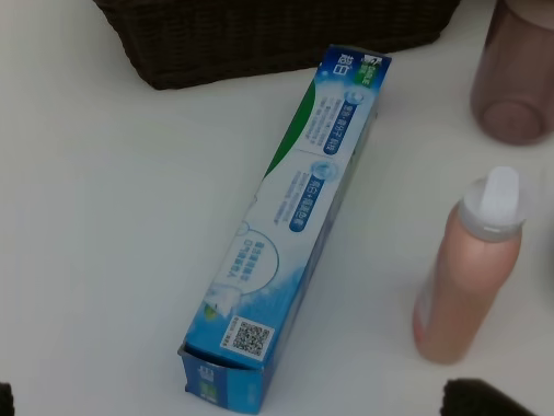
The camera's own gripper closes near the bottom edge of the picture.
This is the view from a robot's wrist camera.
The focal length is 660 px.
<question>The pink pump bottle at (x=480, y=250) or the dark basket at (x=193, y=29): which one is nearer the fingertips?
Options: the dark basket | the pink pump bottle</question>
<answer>the pink pump bottle</answer>
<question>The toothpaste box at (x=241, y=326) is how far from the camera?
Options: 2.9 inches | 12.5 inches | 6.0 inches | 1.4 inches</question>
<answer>12.5 inches</answer>
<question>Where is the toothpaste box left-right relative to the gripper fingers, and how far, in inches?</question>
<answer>0.5 inches to the right</answer>
